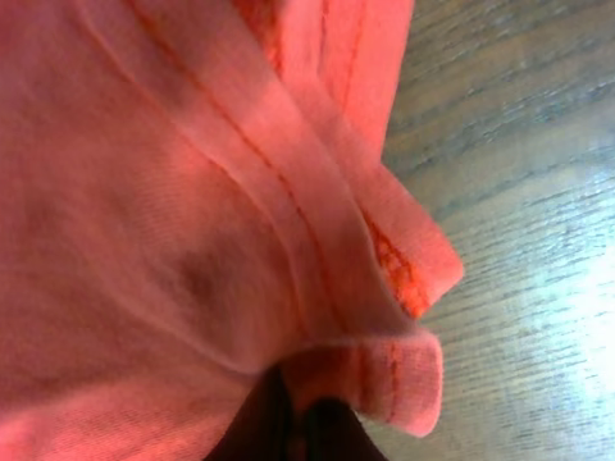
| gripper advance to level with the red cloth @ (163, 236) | 0.007 m |
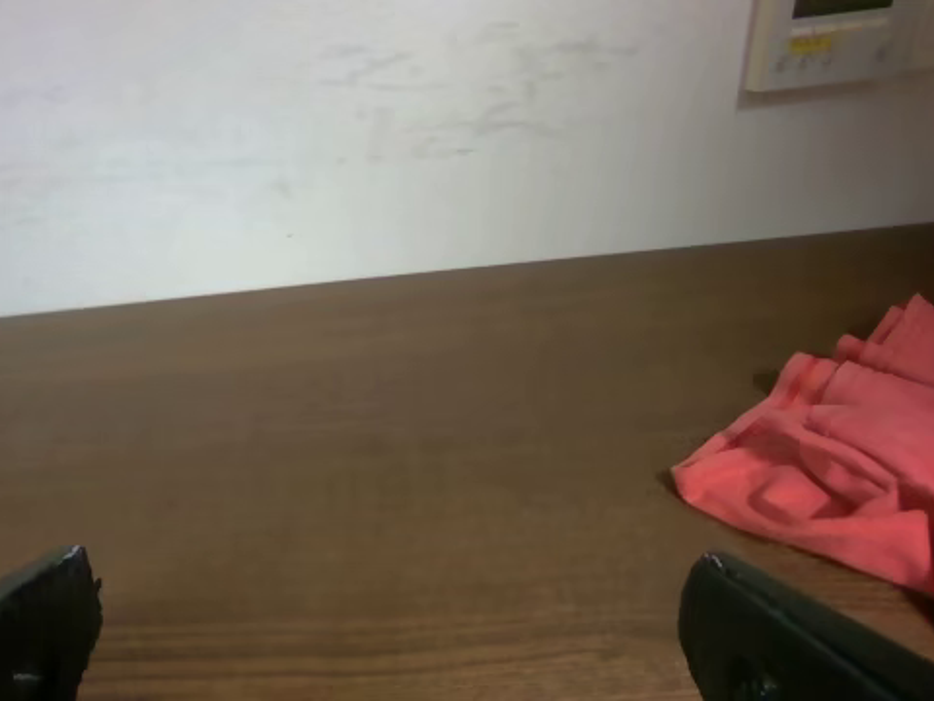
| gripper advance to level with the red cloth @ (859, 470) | 0.193 m |
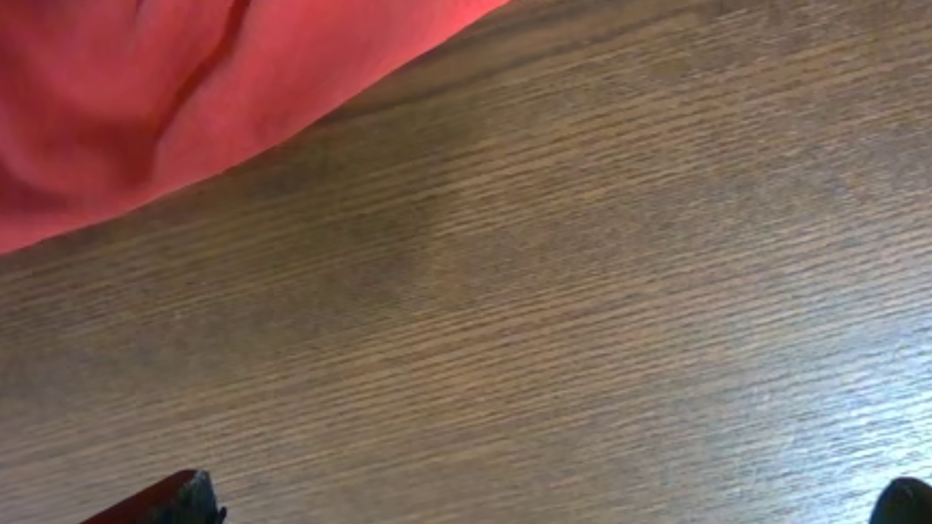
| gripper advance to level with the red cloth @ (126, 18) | 0.140 m |
